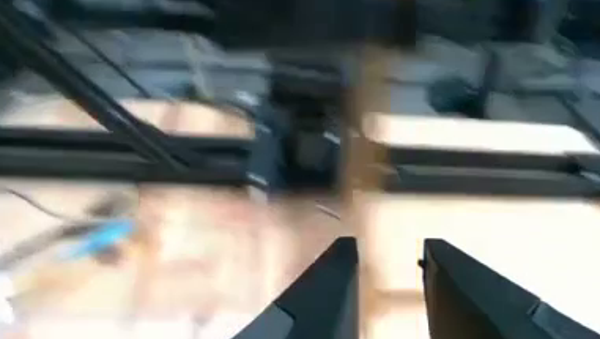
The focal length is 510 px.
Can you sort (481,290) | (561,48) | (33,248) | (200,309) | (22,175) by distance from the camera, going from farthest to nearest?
(561,48), (22,175), (33,248), (200,309), (481,290)

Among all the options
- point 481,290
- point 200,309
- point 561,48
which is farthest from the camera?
point 561,48

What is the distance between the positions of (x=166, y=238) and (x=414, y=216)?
0.244 meters

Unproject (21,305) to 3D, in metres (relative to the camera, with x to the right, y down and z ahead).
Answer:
(-0.206, 0.101, 0.400)

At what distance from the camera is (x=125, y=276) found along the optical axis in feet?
1.411

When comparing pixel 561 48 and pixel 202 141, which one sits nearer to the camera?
pixel 202 141

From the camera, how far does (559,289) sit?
0.443 metres

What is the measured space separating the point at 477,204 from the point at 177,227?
315mm

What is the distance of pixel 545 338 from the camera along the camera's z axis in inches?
2.38

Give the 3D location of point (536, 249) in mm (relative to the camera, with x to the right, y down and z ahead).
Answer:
(236, 80, 488)

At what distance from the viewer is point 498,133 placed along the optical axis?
2.205 ft

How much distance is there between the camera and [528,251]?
48.5 centimetres

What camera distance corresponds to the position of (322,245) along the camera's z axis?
0.476m

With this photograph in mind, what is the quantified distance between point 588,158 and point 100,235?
56.5cm

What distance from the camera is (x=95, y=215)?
490 mm

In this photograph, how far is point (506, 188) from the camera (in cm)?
56.8

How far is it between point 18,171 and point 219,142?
0.652 feet

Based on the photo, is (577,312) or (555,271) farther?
(555,271)

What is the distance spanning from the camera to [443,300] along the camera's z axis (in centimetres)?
8.6

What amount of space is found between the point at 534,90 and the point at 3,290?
122.57 inches

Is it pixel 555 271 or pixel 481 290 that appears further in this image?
pixel 555 271

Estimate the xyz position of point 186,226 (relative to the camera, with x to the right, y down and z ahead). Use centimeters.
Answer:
(-10.3, 5.3, 48.6)

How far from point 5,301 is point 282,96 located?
0.923ft
